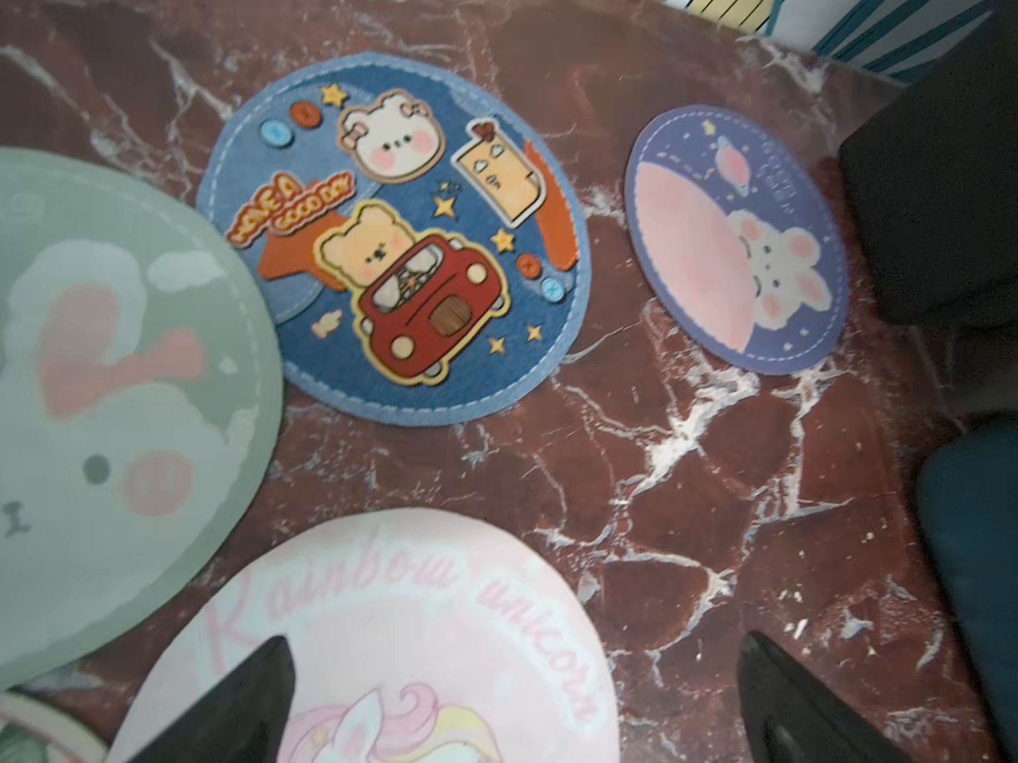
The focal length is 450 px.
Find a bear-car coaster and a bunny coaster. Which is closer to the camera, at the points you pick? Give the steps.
Bear-car coaster: pixel (389, 198), depth ≈ 21.5 cm
Bunny coaster: pixel (77, 362), depth ≈ 16.0 cm
Compare the depths: 16.0 < 21.5
Closer to the camera: bunny coaster
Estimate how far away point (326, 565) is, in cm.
17.1
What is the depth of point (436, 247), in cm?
21.7
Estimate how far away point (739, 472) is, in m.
0.246
